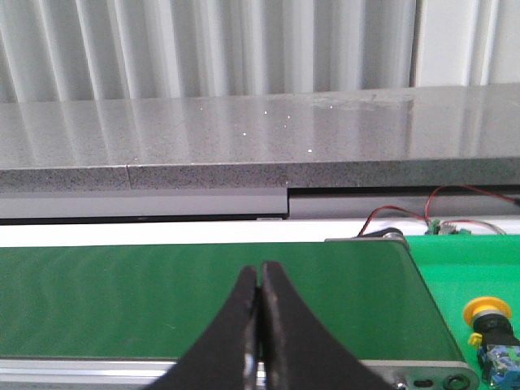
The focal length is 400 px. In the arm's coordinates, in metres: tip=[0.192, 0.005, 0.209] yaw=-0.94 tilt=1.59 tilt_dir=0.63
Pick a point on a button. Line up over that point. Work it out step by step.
Button: pixel (490, 323)
Where the gripper would land: below the image
Offset right in the image ~ 0.178 m
Offset up in the image ~ 0.182 m
Image right, in the arm's axes = (cos(yaw), sin(yaw)) = (cos(-0.94), sin(-0.94)) = (0.590, -0.808)
Image up, in the arm's axes = (-sin(yaw), cos(yaw)) = (0.808, 0.590)
Move = offset right * image right + offset up * image up = 0.178 * (0.590, -0.808) + 0.182 * (0.808, 0.590) = (0.252, -0.036) m
Target = tip + move = (0.192, 0.005) + (0.252, -0.036) = (0.444, -0.031) m
Length of the move = sqrt(0.252**2 + (-0.036)**2) = 0.255 m
Lined up already (within 0.02 m)? 0.255 >= 0.02, so no
